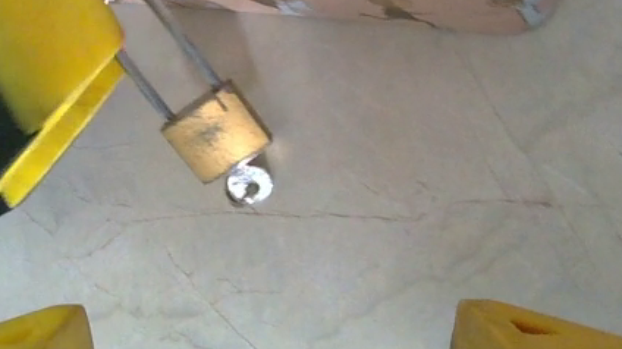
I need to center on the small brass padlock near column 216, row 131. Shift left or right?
Left

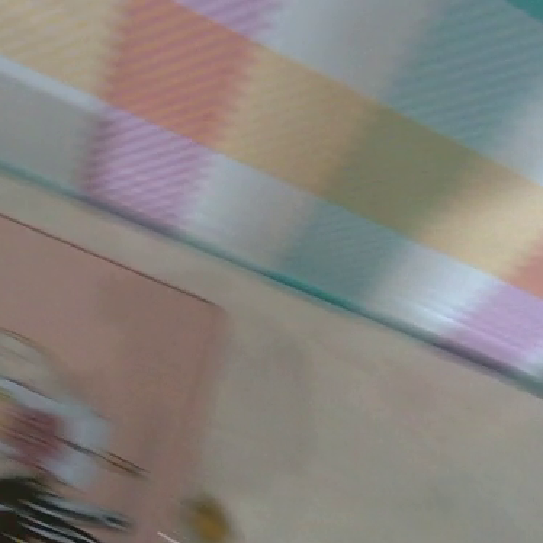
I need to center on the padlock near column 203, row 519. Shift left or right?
Left

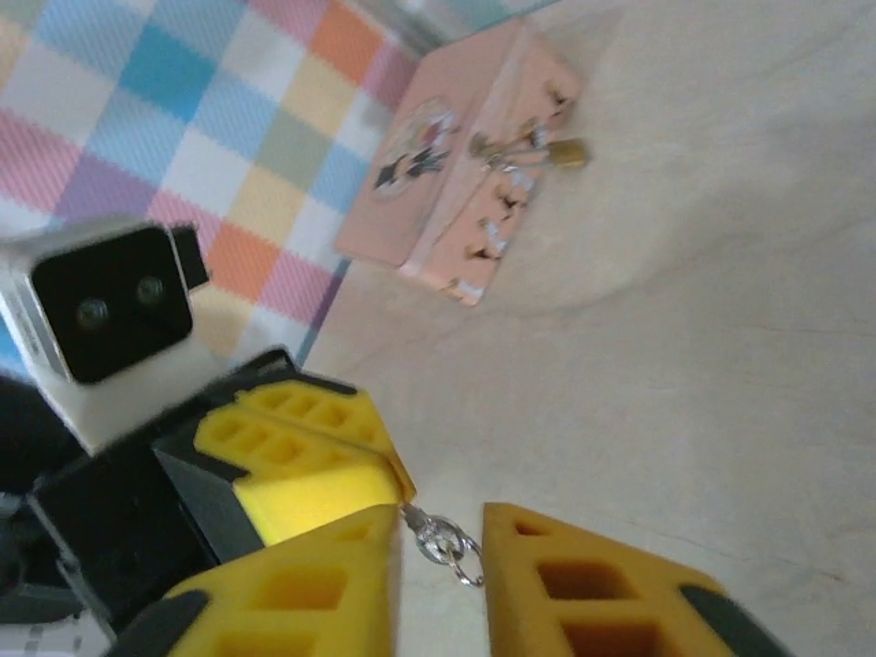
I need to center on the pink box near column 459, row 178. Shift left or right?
Right

